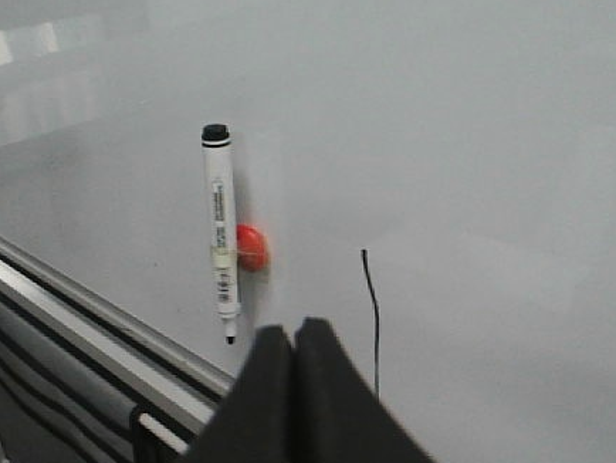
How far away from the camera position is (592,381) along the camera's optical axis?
11.14 inches

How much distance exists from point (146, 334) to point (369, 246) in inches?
10.21

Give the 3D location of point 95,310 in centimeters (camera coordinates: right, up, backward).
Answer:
(-17.7, -6.5, -58.3)

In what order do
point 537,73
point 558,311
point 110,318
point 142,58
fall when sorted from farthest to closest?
1. point 110,318
2. point 142,58
3. point 558,311
4. point 537,73

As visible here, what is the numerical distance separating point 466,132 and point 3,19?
41.9 centimetres

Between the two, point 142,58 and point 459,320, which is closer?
point 459,320

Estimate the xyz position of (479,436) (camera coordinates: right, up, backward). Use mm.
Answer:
(80, -96, -337)

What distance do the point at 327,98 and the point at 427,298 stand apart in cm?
10.5

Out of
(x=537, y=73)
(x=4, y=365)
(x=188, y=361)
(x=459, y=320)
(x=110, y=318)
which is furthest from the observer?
(x=4, y=365)

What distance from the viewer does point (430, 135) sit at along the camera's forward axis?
0.29 m

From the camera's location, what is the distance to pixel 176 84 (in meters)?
0.40

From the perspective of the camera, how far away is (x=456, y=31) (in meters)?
0.27

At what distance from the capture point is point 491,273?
297mm

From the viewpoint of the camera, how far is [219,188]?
14.80 inches

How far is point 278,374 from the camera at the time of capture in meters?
0.10

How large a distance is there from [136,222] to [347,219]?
0.21m

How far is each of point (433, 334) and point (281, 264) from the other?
0.10m

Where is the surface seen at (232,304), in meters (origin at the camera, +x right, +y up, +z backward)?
(-0.045, -0.043, -0.413)

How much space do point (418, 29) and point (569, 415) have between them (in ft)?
0.56

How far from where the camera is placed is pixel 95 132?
495 mm

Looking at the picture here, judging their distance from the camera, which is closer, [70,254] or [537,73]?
[537,73]

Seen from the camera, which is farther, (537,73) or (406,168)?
(406,168)

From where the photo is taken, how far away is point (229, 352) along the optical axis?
47.0 cm
